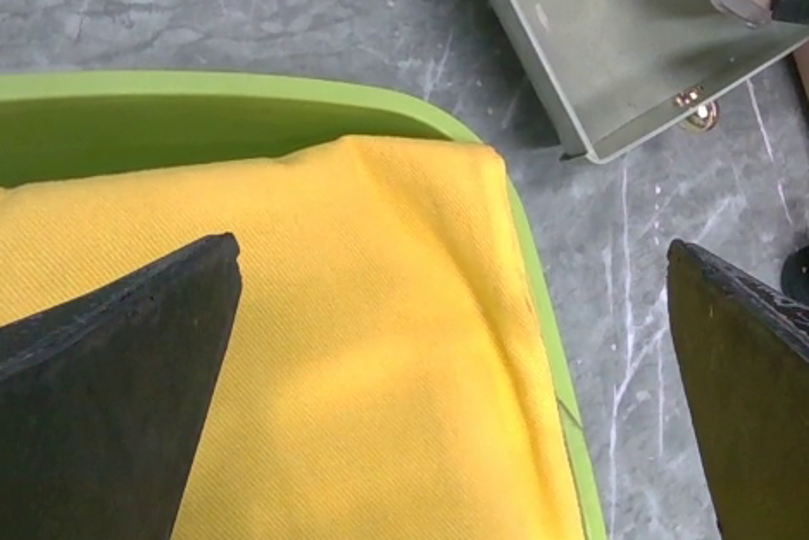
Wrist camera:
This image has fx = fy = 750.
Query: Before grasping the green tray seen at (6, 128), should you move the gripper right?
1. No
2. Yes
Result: 1. No
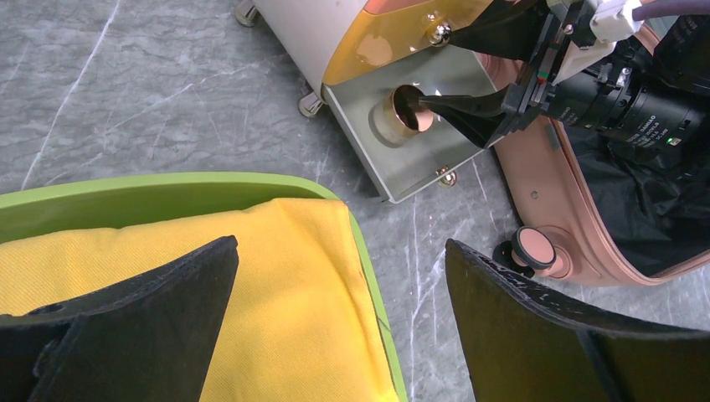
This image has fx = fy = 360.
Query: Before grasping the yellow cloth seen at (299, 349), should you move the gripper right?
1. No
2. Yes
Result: 1. No
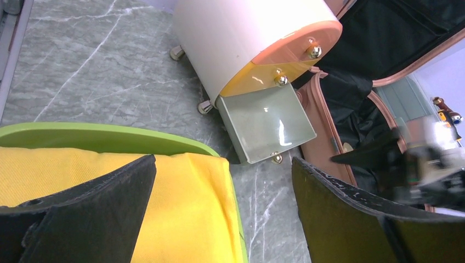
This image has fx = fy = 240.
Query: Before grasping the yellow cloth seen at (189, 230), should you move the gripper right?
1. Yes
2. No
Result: 2. No
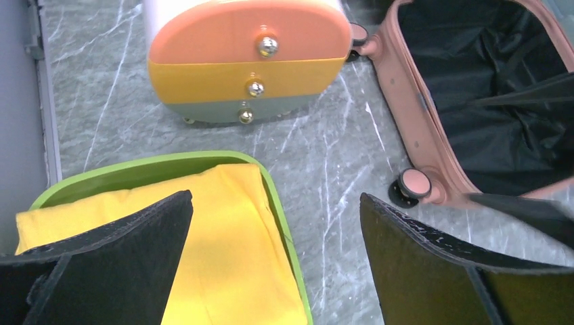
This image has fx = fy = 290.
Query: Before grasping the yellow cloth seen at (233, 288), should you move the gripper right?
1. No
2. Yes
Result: 1. No
